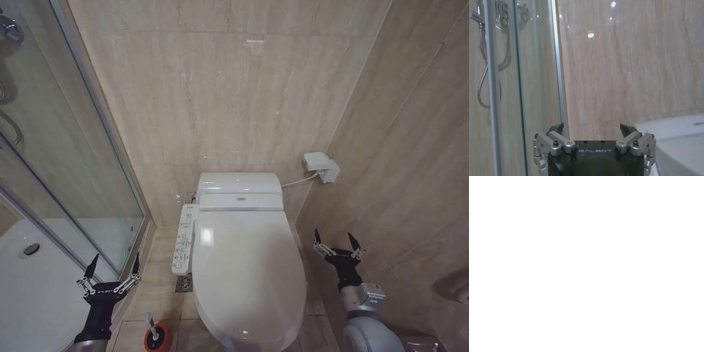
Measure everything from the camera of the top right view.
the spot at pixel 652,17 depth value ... 585 mm
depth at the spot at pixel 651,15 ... 586 mm
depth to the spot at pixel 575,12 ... 636 mm
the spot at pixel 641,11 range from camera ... 594 mm
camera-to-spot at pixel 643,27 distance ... 587 mm
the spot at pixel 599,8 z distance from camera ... 622 mm
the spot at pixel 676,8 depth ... 575 mm
